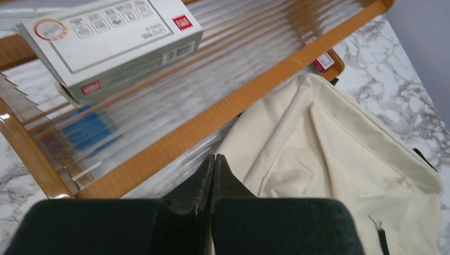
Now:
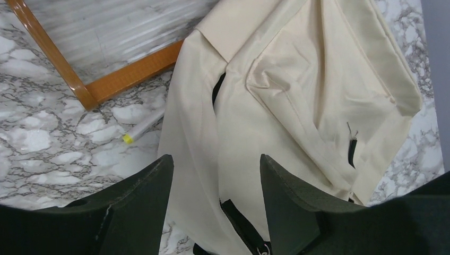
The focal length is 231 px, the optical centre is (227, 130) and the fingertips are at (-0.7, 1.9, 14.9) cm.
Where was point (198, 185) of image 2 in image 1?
out of view
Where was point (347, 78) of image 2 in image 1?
[355, 177]
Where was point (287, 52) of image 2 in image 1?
[291, 166]
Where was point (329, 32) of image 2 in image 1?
[325, 141]
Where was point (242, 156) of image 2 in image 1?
out of view
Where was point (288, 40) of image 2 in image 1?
[290, 154]
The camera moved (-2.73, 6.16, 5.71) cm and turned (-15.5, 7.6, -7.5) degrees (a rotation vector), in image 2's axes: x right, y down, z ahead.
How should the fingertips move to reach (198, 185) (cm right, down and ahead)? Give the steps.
Match in image 1: out of view, so can't triangulate
Estimated depth ≈ 21.5 cm
Right of the camera = (x − centre x) × depth / focal length = (198 − 227) × 21.5 / 231 = -2.7 cm
Down from the camera = (y − centre y) × depth / focal length = (185 − 130) × 21.5 / 231 = 5.1 cm
Offset = (right, down, depth) − fingertips = (-2.7, 5.1, 21.5) − (-0.7, 1.9, 14.9) = (-2.0, 3.2, 6.6) cm
Between the fingers? no
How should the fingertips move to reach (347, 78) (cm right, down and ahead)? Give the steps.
Match in image 1: (355, 177)
Lens distortion: small
Corrected for the turn = (355, 177) rotated by (15.5, -7.6, 7.5) degrees = (312, 126)
Parallax in y = 126 − 78 = 48 px
Pixels from centre = 126 − 130 = -4 px
Depth = (focal length × move down − pixels from centre × move ahead) / parallax = (231 × 6.16 − (-4) × 5.71) / 48 = (1422.96 − (-22.84)) / 48 = 1445.8 / 48 = 30.1 cm
Right of the camera ≈ 15.9 cm
Down from the camera ≈ -6.7 cm
Offset = (right, down, depth) − fingertips = (15.9, -6.7, 30.1) − (-0.7, 1.9, 14.9) = (16.6, -8.6, 15.2) cm
Between the fingers? no
